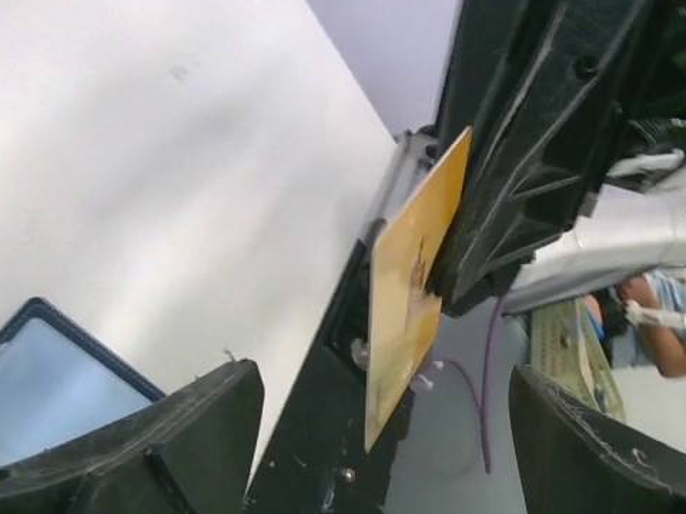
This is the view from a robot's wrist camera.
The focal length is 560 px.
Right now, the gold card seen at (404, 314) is 0.02 metres from the gripper tips.
